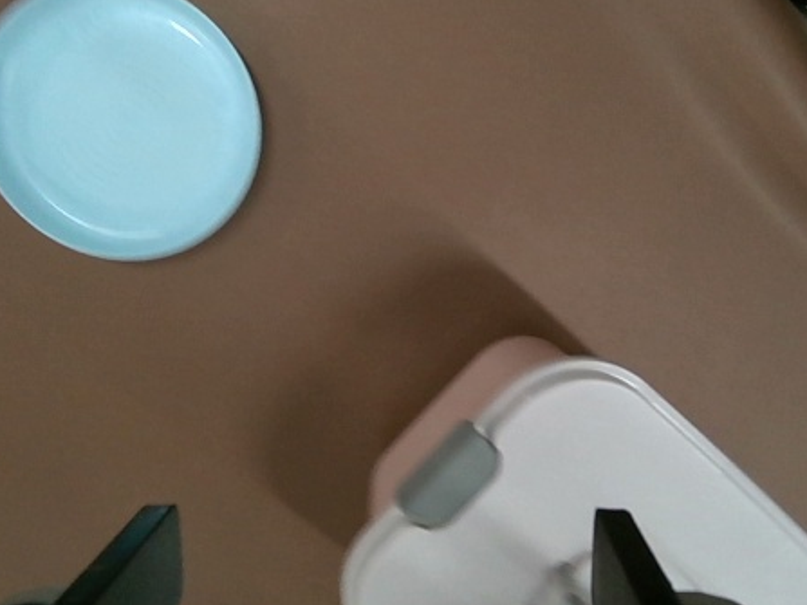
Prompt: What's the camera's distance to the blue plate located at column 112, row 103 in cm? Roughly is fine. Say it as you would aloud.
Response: Forty-eight centimetres.

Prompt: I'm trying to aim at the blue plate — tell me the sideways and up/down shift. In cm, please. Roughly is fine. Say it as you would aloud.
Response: Twenty-one centimetres to the left, sixteen centimetres up.

